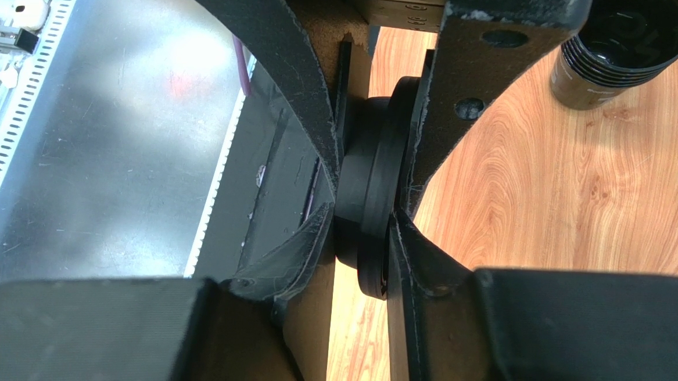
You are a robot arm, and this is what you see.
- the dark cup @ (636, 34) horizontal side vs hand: right
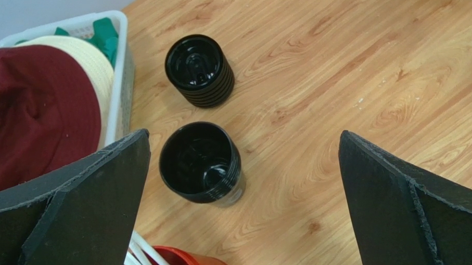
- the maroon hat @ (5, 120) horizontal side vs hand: left
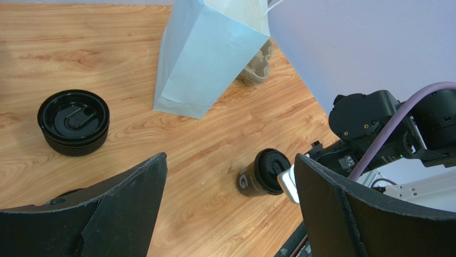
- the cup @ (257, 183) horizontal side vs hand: right
